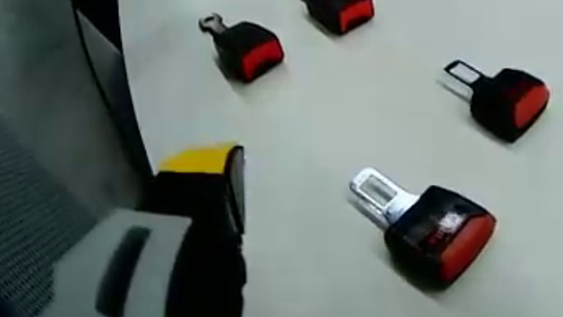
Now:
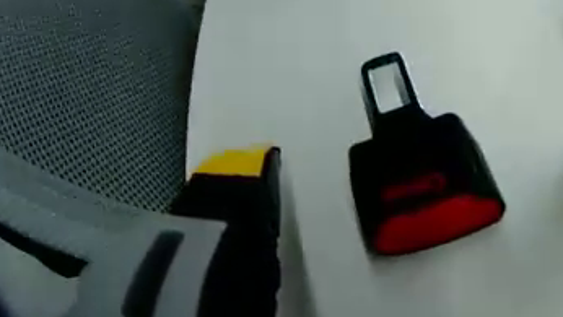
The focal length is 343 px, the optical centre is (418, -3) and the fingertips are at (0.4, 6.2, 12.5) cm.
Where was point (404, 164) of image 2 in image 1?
[426, 221]
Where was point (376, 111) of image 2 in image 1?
[378, 209]
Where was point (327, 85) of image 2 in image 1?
[324, 211]
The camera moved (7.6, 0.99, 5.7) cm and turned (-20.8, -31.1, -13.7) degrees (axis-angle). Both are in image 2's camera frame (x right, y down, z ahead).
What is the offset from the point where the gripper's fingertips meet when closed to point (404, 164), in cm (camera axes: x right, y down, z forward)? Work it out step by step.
Same point in image 1: (426, 221)
Lens distortion: significant, but it mostly cancels in the depth
Without the rotation = (426, 221) rotated by (20.8, 31.1, 13.7) degrees = (575, 105)
Shift in x = 575 - 404 = 171 px
Pixels from centre = 575 - 418 = 157 px
Depth = (focal length * move right - pixels from centre * move ahead) / shift = (343 * 7.6 - 157 * 5.7) / 171 = (2606.8 - 894.9) / 171 = 1711.9 / 171 = 10.0 cm
Right of the camera ≈ -0.5 cm
Down from the camera ≈ 5.3 cm
From the fingertips = (right, down, depth) - fingertips = (-0.5, 5.3, 10.0) - (0.4, 6.2, 12.5) = (-0.9, -0.9, -2.5) cm
Would closing now pinch that exact spot? yes
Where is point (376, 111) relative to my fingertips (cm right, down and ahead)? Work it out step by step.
Same point in image 1: (378, 209)
Lens distortion: too large to triangulate
Depth ≈ 13.9 cm
Right of the camera ≈ -1.8 cm
Down from the camera ≈ 4.8 cm
From the fingertips = (right, down, depth) - fingertips = (-1.8, 4.8, 13.9) - (0.4, 6.2, 12.5) = (-2.2, -1.4, 1.4) cm
Would closing now pinch that exact spot? maybe
